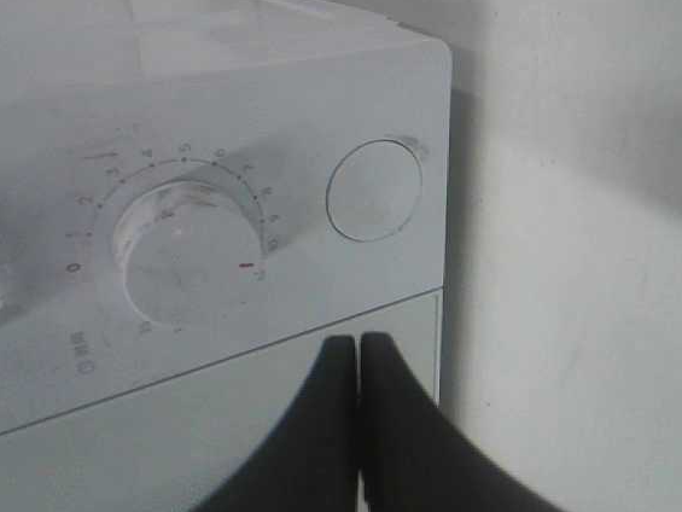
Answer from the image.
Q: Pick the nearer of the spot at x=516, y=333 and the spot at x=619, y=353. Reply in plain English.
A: The spot at x=619, y=353 is closest.
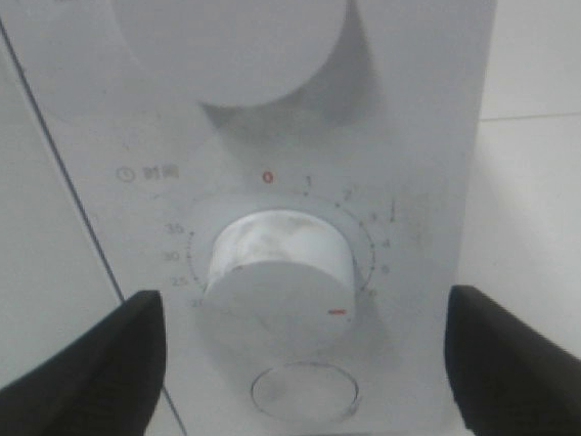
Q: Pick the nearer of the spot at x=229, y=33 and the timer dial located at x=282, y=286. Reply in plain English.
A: The spot at x=229, y=33 is closest.
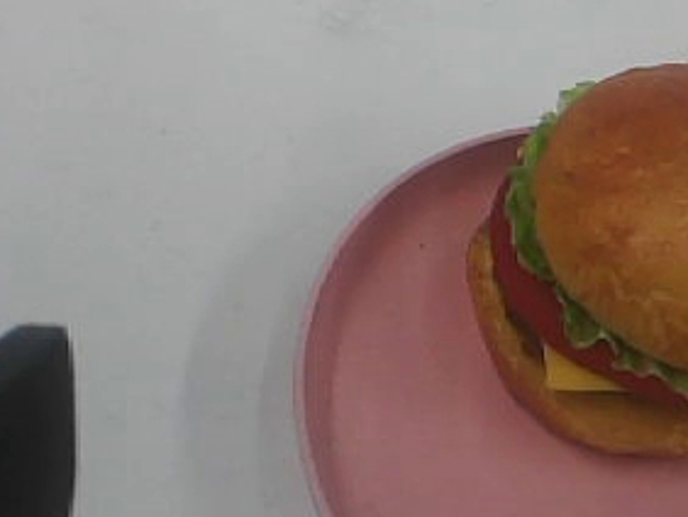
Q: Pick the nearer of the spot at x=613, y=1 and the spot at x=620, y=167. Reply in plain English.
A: The spot at x=620, y=167 is closest.
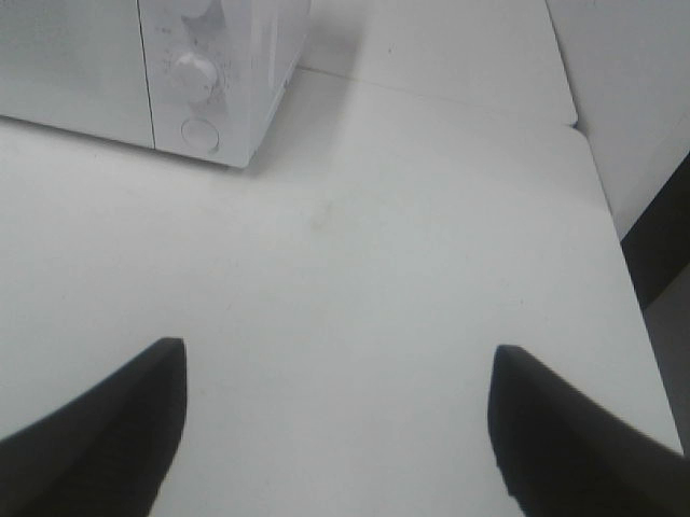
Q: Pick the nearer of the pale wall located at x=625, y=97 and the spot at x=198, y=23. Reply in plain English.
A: The spot at x=198, y=23 is closest.
